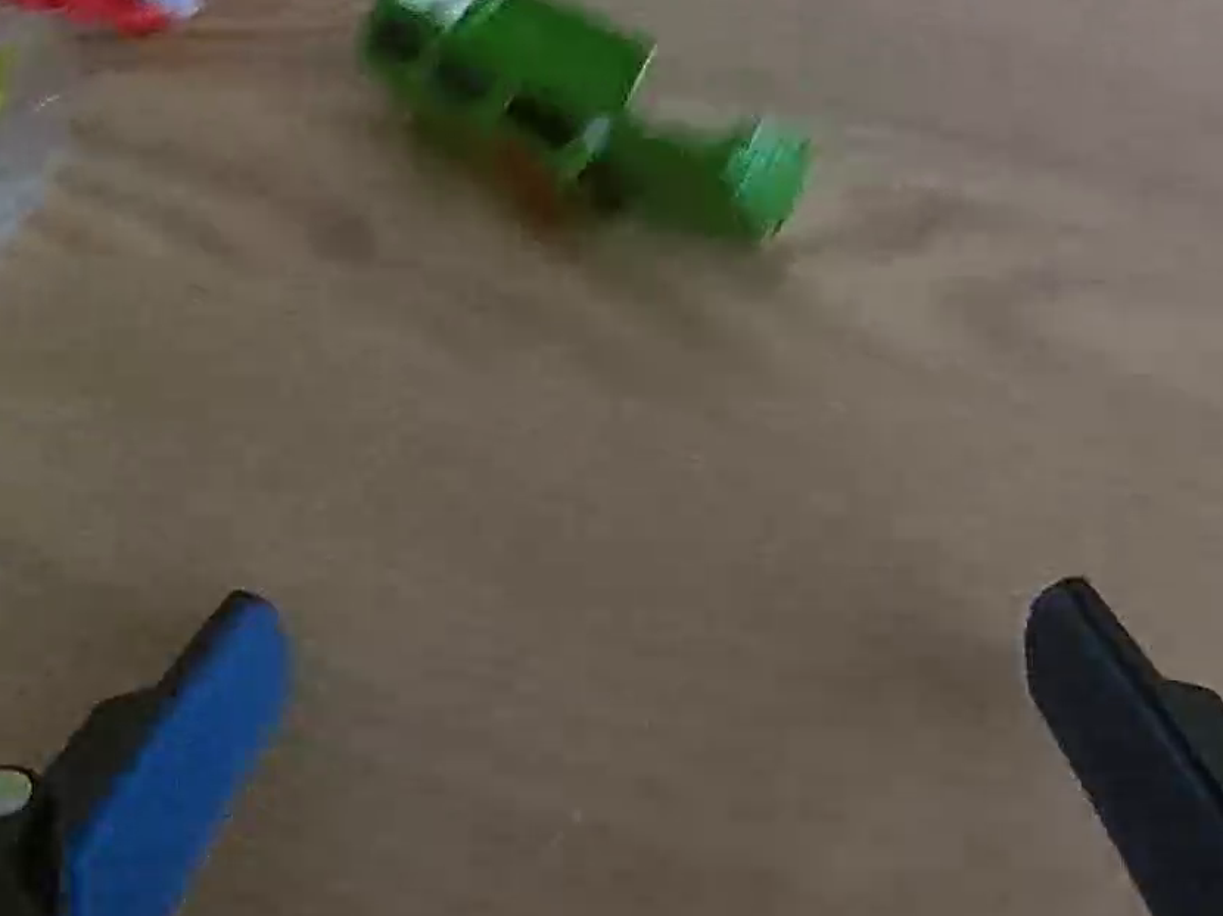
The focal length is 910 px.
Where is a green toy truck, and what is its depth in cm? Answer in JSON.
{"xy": [513, 72], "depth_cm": 13.1}
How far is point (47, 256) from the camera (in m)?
0.15
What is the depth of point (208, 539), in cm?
12.2
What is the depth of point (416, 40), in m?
0.14
